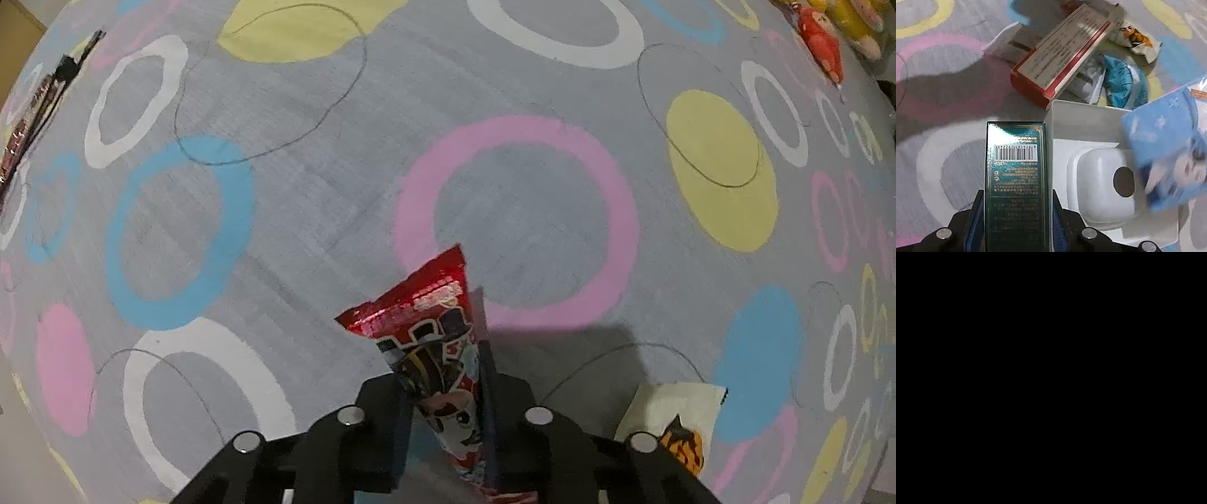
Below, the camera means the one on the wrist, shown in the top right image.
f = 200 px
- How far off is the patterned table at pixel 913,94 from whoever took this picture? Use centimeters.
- 13.4 centimeters.
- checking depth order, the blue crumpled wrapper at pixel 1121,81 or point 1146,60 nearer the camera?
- The blue crumpled wrapper at pixel 1121,81.
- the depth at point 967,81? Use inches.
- 5.8 inches.
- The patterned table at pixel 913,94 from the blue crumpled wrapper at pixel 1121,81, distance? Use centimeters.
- 16.9 centimeters.
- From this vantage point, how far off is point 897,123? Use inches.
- 4.9 inches.
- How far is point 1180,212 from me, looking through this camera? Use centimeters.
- 15.6 centimeters.
